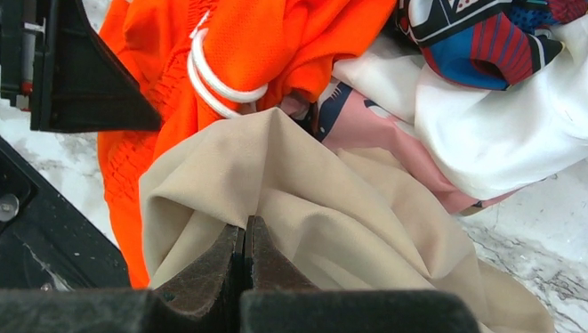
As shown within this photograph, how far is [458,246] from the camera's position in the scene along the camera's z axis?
0.200 meters

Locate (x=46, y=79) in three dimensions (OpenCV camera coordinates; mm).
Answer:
(-144, -51, 214)

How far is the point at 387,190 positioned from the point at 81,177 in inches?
12.73

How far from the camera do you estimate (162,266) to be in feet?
0.511

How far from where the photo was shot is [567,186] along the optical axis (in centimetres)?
31.3

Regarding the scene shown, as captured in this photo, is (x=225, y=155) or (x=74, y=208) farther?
(x=74, y=208)

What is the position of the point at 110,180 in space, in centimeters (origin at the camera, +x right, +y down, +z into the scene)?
(-14.8, 1.1, 30.1)

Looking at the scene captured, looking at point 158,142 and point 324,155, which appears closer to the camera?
point 324,155

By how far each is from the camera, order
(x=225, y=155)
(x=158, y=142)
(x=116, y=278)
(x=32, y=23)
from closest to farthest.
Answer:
(x=225, y=155), (x=32, y=23), (x=158, y=142), (x=116, y=278)

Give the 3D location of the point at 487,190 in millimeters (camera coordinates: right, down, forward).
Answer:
(108, 14, 225)

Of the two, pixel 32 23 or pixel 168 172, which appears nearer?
pixel 168 172

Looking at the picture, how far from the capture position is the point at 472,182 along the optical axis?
0.225m

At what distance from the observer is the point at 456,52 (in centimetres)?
21.4

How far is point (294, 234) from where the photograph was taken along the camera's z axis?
0.507ft

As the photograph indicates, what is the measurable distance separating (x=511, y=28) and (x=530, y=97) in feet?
0.143

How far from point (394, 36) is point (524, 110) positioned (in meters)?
0.116

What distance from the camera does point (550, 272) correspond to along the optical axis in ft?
0.986

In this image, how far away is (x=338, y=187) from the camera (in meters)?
0.178

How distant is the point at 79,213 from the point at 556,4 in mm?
416

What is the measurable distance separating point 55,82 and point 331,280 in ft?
0.645

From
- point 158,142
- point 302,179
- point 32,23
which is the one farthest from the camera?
point 158,142

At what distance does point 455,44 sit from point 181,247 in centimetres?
17.4

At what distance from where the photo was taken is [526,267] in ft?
0.996
